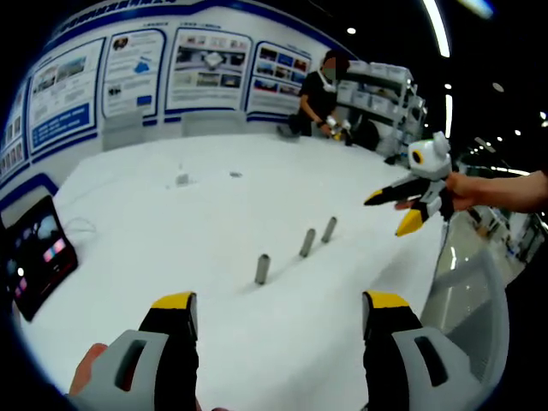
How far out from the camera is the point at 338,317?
0.718ft

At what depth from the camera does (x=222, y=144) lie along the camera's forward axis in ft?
2.703

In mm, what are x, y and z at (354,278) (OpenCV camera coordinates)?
(138, 122, 284)

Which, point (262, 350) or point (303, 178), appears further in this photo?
point (303, 178)

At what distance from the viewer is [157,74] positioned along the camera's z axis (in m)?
1.179

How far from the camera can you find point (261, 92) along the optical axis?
203.1 centimetres

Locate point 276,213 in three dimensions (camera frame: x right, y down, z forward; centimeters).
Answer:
(0.0, 0.9, 41.0)

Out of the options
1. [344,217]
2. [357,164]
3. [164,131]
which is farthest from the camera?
[164,131]

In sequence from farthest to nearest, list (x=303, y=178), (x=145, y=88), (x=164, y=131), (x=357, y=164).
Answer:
1. (x=164, y=131)
2. (x=145, y=88)
3. (x=357, y=164)
4. (x=303, y=178)

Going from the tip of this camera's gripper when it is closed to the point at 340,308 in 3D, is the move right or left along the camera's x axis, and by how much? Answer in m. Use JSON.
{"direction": "right", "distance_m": 0.091}

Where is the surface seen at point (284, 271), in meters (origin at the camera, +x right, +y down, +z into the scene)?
(0.013, 0.099, 0.279)

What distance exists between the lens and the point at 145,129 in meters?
1.465

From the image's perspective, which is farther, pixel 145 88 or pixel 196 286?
pixel 145 88

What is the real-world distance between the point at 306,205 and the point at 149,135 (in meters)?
1.999

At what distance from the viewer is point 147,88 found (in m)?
1.204

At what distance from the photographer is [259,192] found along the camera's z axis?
47.9 centimetres

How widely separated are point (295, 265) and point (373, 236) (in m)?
0.231

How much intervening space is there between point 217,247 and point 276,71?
253.1 cm

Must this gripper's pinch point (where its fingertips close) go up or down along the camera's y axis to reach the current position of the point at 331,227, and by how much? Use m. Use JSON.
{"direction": "up", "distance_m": 0.025}

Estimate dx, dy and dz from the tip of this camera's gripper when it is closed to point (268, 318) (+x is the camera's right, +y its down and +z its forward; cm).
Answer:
(-1.4, 8.4, 9.2)

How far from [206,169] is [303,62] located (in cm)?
260.8

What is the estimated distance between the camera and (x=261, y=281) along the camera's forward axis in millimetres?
246

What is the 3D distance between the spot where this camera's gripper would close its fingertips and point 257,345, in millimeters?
122

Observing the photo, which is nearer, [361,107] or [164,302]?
[164,302]

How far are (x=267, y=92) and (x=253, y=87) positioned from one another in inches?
9.17

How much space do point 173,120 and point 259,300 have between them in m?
2.112

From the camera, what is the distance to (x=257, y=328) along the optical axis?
0.193 metres
